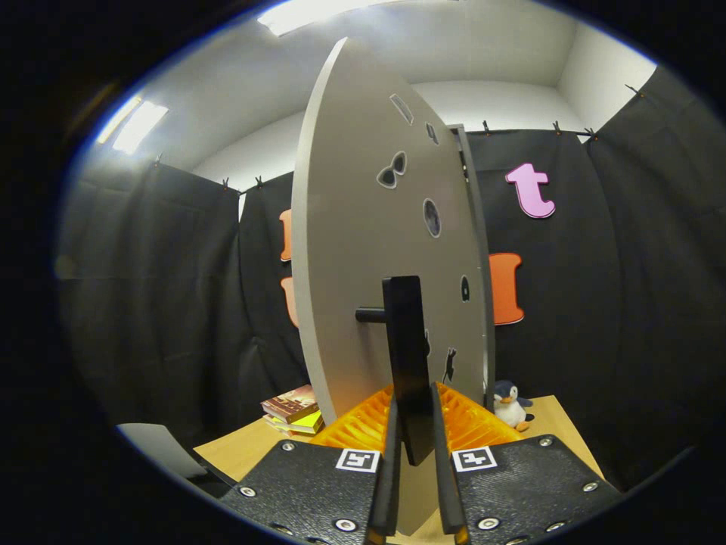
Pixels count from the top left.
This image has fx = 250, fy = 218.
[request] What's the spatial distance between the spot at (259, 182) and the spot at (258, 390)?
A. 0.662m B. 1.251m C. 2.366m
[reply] B. 1.251m
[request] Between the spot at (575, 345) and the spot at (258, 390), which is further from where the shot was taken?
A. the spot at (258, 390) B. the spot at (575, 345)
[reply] A. the spot at (258, 390)
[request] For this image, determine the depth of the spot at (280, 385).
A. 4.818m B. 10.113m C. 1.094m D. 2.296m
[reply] C. 1.094m
